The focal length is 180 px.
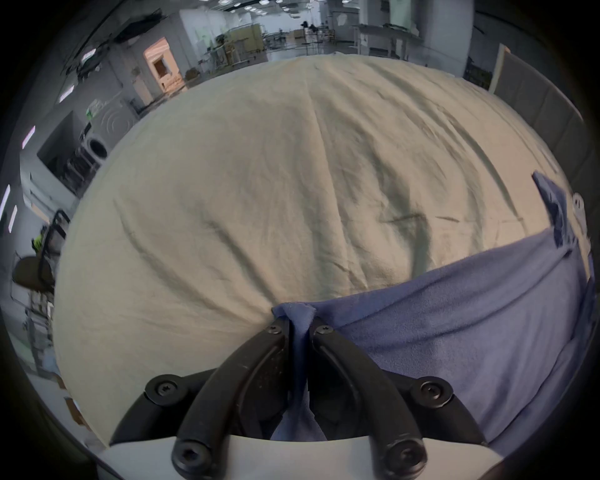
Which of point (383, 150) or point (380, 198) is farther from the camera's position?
point (383, 150)

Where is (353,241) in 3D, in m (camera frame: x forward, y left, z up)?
(0.112, -0.034, 0.000)

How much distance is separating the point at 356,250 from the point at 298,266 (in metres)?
0.038

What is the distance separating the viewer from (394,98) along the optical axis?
0.198m

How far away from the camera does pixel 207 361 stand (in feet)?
0.299

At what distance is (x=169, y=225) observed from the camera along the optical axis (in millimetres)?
142

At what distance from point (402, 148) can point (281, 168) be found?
0.121 metres

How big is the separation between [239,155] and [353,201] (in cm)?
12.6

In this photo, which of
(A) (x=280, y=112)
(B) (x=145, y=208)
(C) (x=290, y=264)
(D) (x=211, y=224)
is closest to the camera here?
(C) (x=290, y=264)

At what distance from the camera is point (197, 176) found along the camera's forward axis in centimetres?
16.2

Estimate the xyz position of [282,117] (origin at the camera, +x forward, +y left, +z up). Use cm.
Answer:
(18.8, 2.2, 15.5)

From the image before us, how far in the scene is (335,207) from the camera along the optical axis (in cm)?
12.5

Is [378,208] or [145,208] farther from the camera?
[145,208]

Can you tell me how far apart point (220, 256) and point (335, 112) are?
20.7cm

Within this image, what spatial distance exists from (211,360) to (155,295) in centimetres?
7.7

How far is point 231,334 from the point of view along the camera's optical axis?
0.098m

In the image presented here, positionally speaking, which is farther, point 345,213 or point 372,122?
point 372,122

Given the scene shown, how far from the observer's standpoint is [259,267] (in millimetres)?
114

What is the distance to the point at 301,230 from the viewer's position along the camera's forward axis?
120mm

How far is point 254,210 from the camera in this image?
13.3cm

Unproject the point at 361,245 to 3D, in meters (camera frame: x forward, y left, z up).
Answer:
(0.111, -0.039, -0.003)

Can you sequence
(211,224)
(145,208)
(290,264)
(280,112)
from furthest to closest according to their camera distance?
(280,112), (145,208), (211,224), (290,264)

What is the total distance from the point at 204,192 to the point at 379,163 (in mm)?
163
